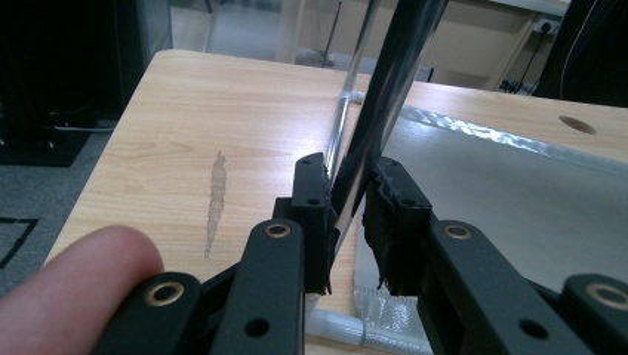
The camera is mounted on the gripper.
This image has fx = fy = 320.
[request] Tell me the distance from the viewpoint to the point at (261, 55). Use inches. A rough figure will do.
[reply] 86
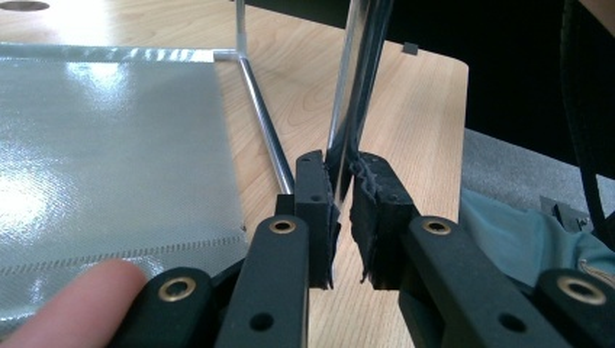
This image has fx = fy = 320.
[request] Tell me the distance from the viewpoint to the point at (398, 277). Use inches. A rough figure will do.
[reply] 3
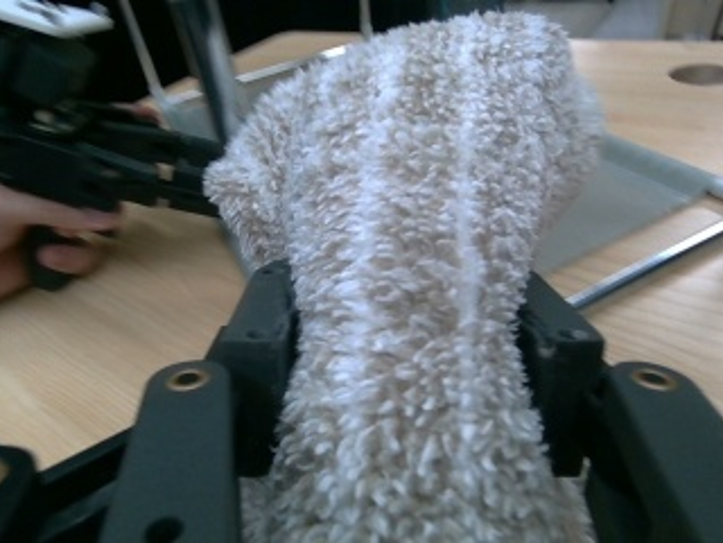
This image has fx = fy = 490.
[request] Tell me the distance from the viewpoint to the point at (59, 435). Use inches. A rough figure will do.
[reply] 9
